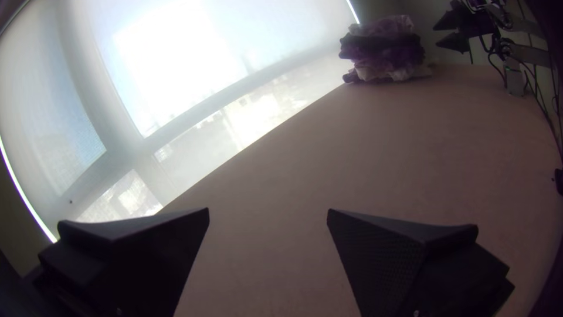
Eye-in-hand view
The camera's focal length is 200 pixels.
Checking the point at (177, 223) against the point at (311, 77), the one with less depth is the point at (177, 223).
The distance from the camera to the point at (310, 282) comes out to 159 millimeters.
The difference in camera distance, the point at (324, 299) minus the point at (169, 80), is -432 millimeters.
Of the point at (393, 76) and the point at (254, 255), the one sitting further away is the point at (393, 76).
